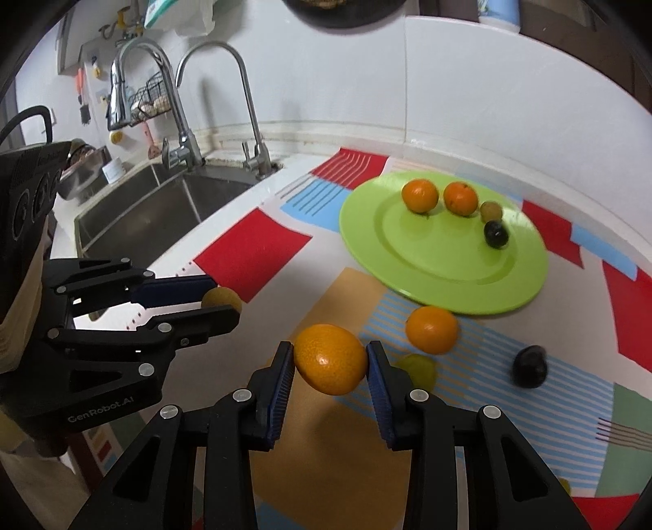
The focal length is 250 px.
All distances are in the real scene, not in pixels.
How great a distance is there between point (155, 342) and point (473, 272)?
0.227m

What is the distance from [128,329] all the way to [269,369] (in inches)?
7.07

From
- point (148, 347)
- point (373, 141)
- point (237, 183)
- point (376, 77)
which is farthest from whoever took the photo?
point (237, 183)

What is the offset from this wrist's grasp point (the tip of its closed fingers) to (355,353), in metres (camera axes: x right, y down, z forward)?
(0.010, -0.006, -0.029)

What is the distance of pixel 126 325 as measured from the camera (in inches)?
7.30

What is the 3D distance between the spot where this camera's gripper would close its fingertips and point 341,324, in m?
0.049

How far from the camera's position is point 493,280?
178mm

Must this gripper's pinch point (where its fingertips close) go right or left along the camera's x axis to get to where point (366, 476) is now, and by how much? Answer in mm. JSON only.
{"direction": "right", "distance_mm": 19}

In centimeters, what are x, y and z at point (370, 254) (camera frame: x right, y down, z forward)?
(3.3, -2.1, 20.0)

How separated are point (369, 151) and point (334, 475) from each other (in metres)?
0.394

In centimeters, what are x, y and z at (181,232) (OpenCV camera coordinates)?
(-21.9, -7.1, 32.2)

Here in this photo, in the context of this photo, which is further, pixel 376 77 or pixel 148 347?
pixel 376 77

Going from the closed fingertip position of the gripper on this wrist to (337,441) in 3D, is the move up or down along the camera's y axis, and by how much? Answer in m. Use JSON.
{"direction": "down", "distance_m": 0.056}

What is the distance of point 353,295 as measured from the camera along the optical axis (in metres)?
0.194

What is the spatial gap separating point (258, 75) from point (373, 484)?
583mm

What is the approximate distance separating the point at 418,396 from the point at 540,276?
0.603ft

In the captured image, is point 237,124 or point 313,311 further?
point 237,124

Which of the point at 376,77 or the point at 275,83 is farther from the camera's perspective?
the point at 275,83

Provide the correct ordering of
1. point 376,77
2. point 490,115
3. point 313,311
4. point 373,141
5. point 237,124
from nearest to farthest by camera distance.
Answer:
1. point 313,311
2. point 490,115
3. point 376,77
4. point 373,141
5. point 237,124

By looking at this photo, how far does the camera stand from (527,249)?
0.624 feet

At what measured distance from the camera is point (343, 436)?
0.126m

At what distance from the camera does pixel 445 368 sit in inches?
5.74

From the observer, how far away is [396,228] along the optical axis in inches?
9.32

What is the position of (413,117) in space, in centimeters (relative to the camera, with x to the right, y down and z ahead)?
(11.7, -22.9, 28.6)

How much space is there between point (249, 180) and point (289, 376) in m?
0.392

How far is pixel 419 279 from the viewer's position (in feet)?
0.600

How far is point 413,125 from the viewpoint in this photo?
0.295 m
